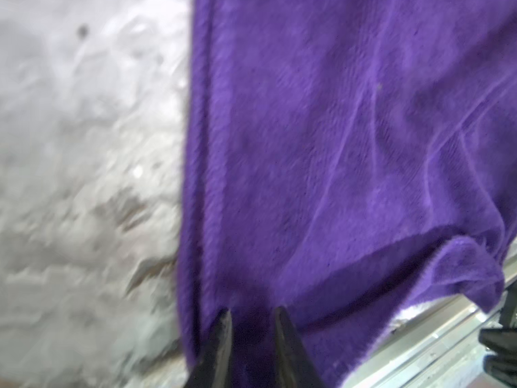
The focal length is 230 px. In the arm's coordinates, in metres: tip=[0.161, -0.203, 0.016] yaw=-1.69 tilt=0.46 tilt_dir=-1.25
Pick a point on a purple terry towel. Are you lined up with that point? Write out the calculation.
Purple terry towel: at (380, 96)
Where the gripper would land: (246, 316)
Offset right in the image ≈ 0.059 m
Offset up in the image ≈ 0.084 m
Image right, in the arm's axes = (cos(yaw), sin(yaw)) = (cos(-1.69), sin(-1.69)) = (-0.119, -0.993)
Image up, in the arm's axes = (-sin(yaw), cos(yaw)) = (0.993, -0.119)
Move = offset right · image right + offset up · image up = 0.059 · (-0.119, -0.993) + 0.084 · (0.993, -0.119) = (0.076, -0.069) m
Target = tip + move = (0.161, -0.203) + (0.076, -0.069) = (0.237, -0.272) m
Distance to move = √(0.076² + (-0.069)²) = 0.103 m
Lined up (within 0.02 m)? 0.103 ≥ 0.02, so no
